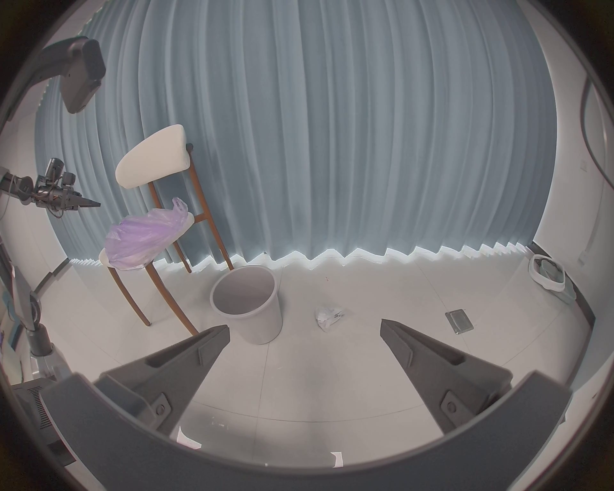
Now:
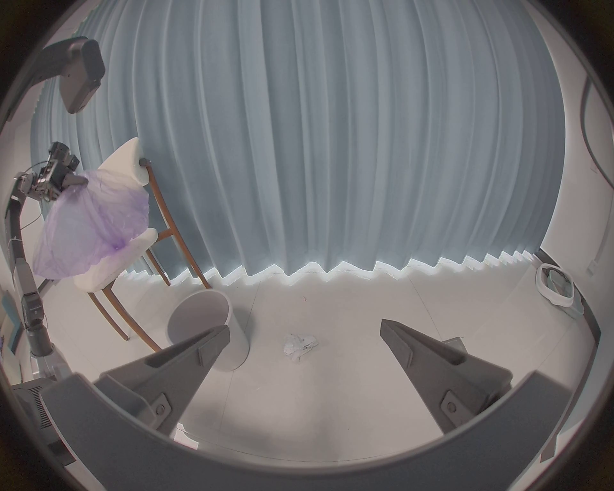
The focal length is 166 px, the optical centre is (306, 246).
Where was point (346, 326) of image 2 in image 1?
[366, 301]
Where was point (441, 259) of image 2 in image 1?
[442, 247]
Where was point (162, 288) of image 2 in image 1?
[184, 274]
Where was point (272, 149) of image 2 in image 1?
[307, 146]
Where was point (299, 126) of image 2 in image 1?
[327, 128]
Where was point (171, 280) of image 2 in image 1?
[192, 267]
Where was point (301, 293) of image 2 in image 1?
[323, 275]
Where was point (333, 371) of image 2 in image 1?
[360, 336]
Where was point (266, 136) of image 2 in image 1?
[303, 135]
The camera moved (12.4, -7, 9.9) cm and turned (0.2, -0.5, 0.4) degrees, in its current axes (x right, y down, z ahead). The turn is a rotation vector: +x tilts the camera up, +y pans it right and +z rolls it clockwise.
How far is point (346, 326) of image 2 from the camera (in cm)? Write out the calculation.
Same point in image 1: (366, 301)
Lens distortion: too large to triangulate
Depth by eye ≈ 61.7 cm
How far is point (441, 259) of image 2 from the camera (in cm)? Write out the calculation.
Same point in image 1: (442, 247)
Lens distortion: too large to triangulate
Depth by eye ≈ 88.6 cm
